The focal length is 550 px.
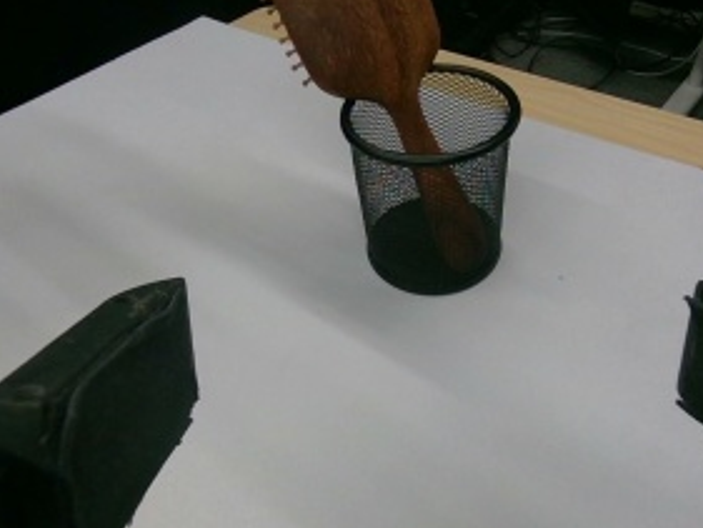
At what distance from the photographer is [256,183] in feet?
1.325

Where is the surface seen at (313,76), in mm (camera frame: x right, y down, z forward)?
(-18, -93, 272)

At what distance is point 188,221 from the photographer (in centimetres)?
38.4

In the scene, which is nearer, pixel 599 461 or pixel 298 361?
pixel 599 461

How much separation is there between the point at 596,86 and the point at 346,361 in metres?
1.592

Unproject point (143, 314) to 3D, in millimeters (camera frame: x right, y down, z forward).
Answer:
(-28, 7, 75)

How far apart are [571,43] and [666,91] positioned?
0.379 metres

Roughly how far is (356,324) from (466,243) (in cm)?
7.5

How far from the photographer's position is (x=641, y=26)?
1787 millimetres

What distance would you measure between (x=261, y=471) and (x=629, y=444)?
0.553 ft

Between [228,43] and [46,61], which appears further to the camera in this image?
[46,61]

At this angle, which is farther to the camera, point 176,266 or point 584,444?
point 176,266

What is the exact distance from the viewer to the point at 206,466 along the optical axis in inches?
10.20

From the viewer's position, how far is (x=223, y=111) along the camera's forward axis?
479 mm

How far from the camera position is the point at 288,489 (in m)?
0.246

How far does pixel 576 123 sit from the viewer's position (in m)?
0.442

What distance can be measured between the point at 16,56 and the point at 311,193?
0.592 m

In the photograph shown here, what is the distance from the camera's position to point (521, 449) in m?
0.243

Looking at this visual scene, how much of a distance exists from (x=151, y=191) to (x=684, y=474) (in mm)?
376

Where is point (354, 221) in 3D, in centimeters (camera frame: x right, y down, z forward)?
(0.2, -2.8, 36.3)

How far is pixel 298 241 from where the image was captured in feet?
1.170

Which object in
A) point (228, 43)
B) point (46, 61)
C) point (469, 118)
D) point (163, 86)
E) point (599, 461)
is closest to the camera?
point (599, 461)

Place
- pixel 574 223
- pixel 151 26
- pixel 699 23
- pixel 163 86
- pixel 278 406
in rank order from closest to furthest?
pixel 278 406 < pixel 574 223 < pixel 163 86 < pixel 151 26 < pixel 699 23
